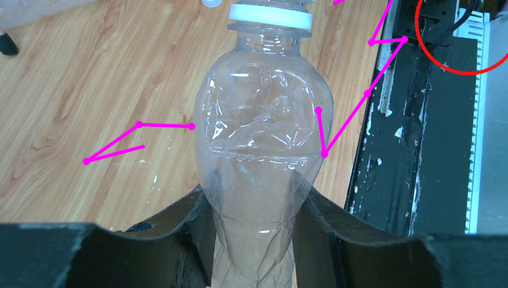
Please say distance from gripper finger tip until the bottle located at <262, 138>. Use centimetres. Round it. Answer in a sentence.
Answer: The bottle located at <262, 138> is 5 centimetres away.
